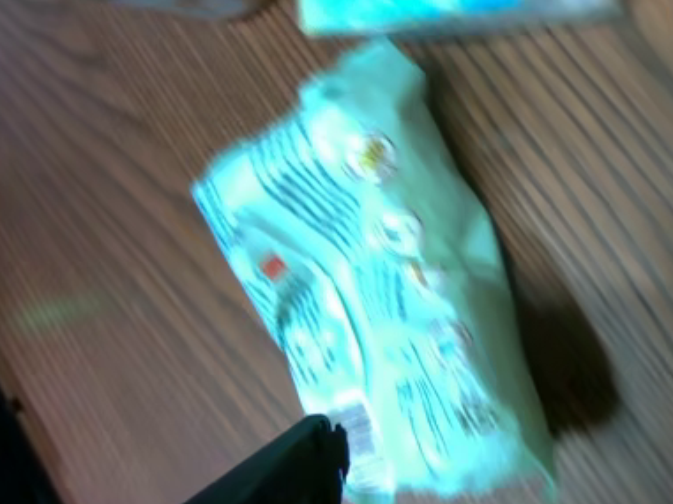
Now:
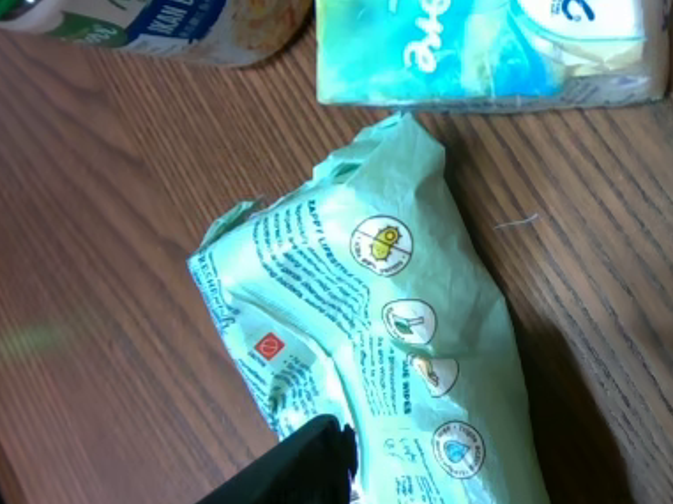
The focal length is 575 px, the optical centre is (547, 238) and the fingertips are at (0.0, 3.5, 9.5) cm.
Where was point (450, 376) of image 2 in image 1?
[439, 281]
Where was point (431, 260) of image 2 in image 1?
[416, 174]
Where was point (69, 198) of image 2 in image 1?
[78, 164]
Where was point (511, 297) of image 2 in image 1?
[495, 215]
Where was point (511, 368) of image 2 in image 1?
[497, 277]
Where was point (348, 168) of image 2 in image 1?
[336, 92]
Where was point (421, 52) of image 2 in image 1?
out of view
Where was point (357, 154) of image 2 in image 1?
[344, 80]
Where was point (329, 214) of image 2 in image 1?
[319, 134]
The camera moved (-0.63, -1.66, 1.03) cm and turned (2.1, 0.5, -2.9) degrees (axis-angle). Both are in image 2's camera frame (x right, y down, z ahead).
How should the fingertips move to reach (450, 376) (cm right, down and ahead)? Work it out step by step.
In image 1: (439, 281)
Lens distortion: small
With the camera's turn undone = (439, 281) rotated by (-2.1, -0.5, 2.9) degrees = (431, 297)
Disparity in y = 297 − 376 = -79 px
Pixels from centre = 297 − 238 = 59 px
Depth = (focal length × move down − pixels from centre × move ahead) / disparity = (575 × (-1.66) − 59 × 1.03) / (-79) = (-954.5 − 60.77) / (-79) = -1015.27 / (-79) = 12.9 cm
Right of the camera = (x − centre x) × depth / focal length = (450 − 547) × 12.9 / 575 = -2.2 cm
Down from the camera = (y − centre y) × depth / focal length = (376 − 238) × 12.9 / 575 = 3.1 cm
From the fingertips = (right, down, depth) − fingertips = (-2.2, 3.1, 12.9) − (0.0, 3.5, 9.5) = (-2.2, -0.4, 3.4) cm
Would closing now pinch that exact spot? no
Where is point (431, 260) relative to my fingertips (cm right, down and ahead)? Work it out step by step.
In image 1: (416, 174)
Lens distortion: small
With the camera's turn undone = (416, 174) rotated by (-2.1, -0.5, 2.9) degrees = (414, 188)
Disparity in y = 188 − 260 = -72 px
Pixels from centre = 188 − 238 = -50 px
Depth = (focal length × move down − pixels from centre × move ahead) / disparity = (575 × (-1.66) − (-50) × 1.03) / (-72) = (-954.5 − (-51.5)) / (-72) = -903 / (-72) = 12.5 cm
Right of the camera = (x − centre x) × depth / focal length = (431 − 547) × 12.5 / 575 = -2.5 cm
Down from the camera = (y − centre y) × depth / focal length = (260 − 238) × 12.5 / 575 = 0.5 cm
From the fingertips = (right, down, depth) − fingertips = (-2.5, 0.5, 12.5) − (0.0, 3.5, 9.5) = (-2.5, -3.0, 3.0) cm
Would closing now pinch that exact spot? no
